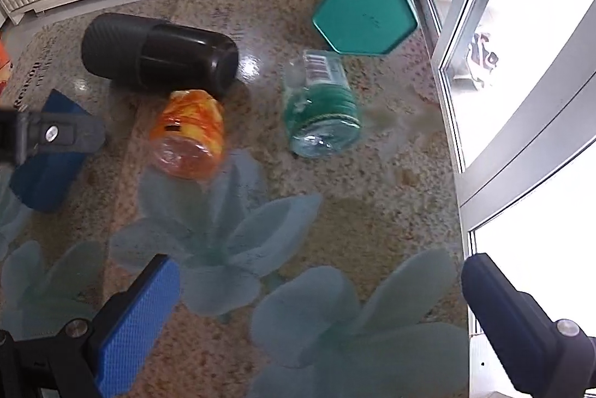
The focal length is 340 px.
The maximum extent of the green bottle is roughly 4 inches.
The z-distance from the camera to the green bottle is 10 inches.
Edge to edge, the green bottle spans 2 inches.
